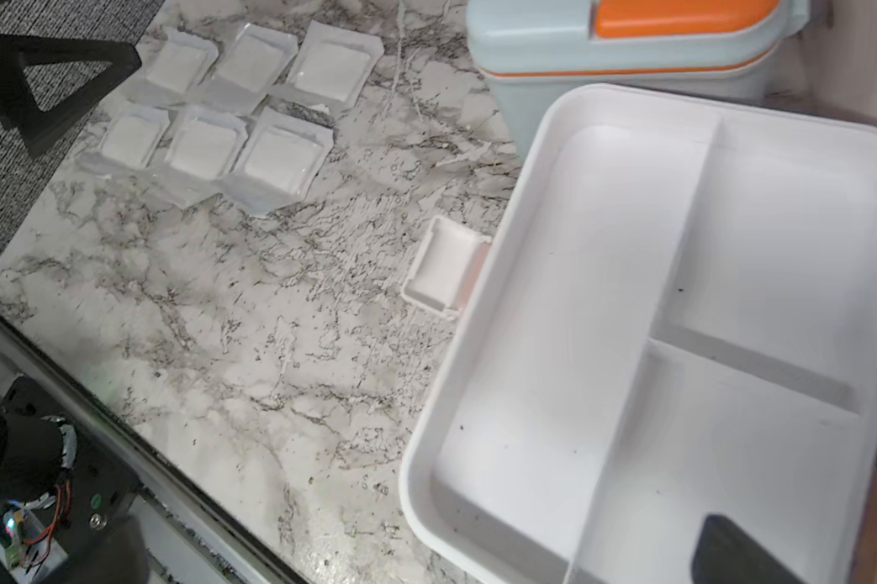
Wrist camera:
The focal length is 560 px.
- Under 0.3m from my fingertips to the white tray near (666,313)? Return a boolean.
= true
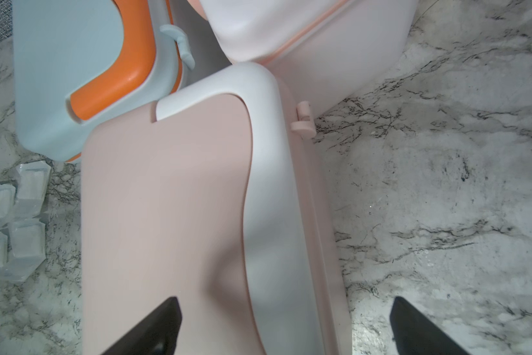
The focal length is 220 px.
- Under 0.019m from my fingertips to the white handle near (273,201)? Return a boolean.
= false
